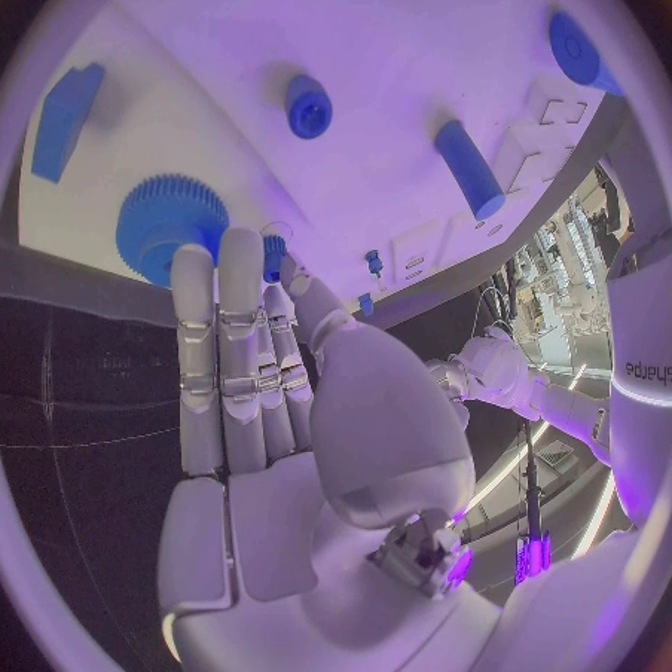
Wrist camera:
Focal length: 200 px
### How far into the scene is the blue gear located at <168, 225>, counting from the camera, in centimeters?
6.7 cm

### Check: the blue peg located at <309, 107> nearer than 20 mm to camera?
No

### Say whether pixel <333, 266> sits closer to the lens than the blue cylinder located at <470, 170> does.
No

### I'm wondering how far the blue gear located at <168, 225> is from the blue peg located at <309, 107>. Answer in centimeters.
7.4 cm

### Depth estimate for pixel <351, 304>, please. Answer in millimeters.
312 mm

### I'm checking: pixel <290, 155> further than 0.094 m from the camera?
No

